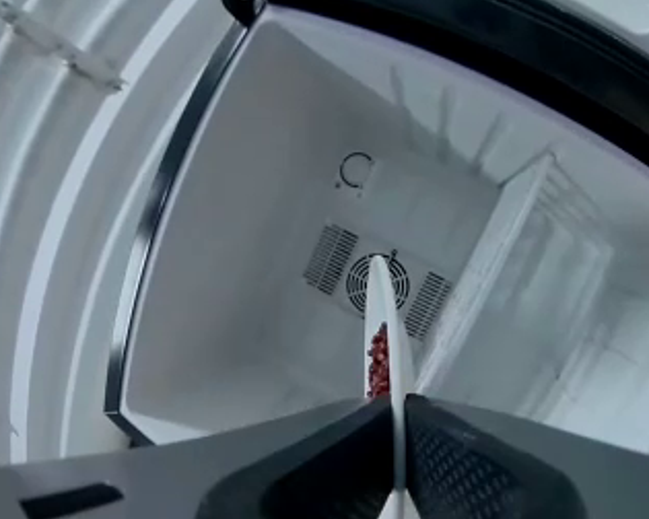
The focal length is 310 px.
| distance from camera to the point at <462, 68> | 15.9 cm. |
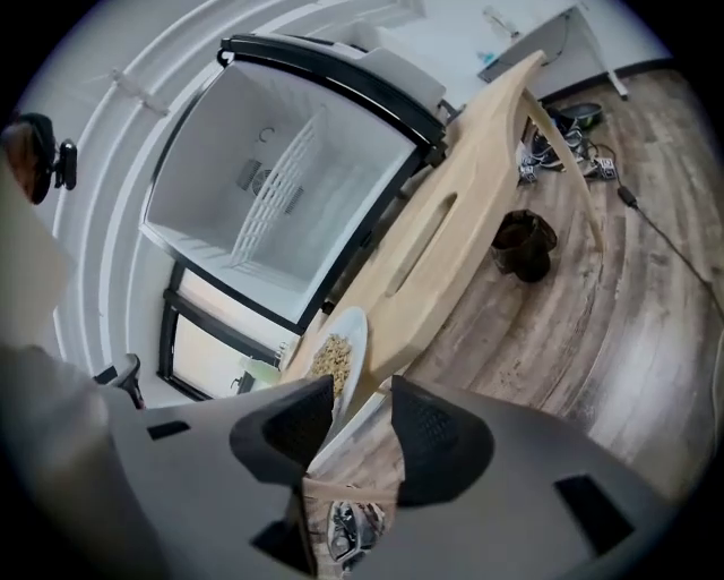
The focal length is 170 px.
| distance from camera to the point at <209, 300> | 102.5 cm. |
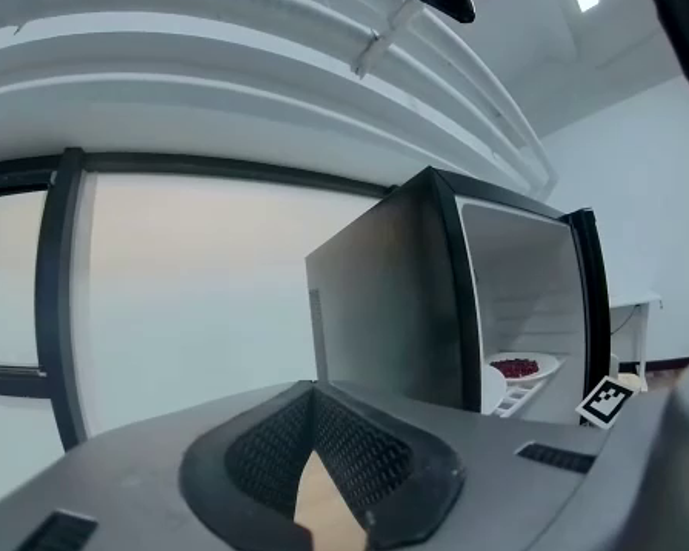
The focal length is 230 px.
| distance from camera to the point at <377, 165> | 116.7 cm. |
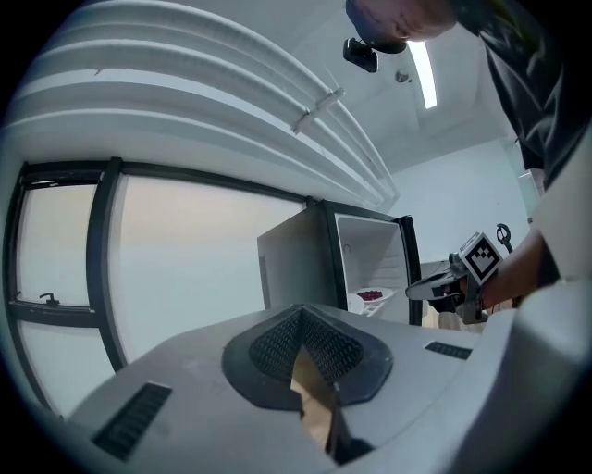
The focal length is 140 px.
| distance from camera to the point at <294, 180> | 116.8 cm. |
